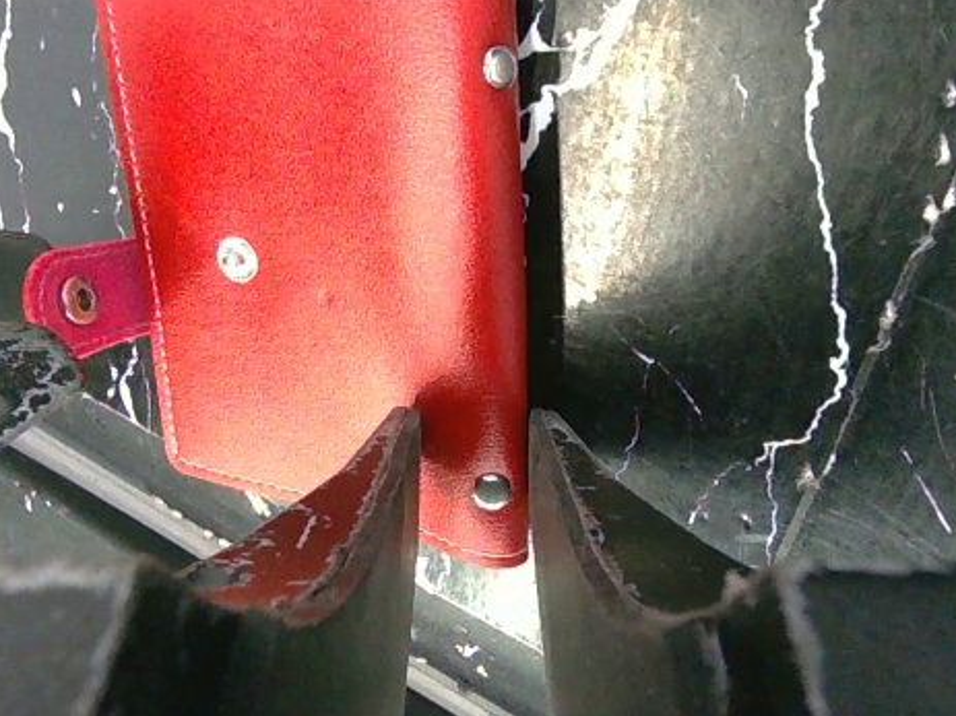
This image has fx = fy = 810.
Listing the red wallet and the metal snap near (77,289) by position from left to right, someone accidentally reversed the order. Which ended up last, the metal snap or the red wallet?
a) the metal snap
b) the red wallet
a
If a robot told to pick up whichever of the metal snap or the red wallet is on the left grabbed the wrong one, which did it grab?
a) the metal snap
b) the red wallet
b
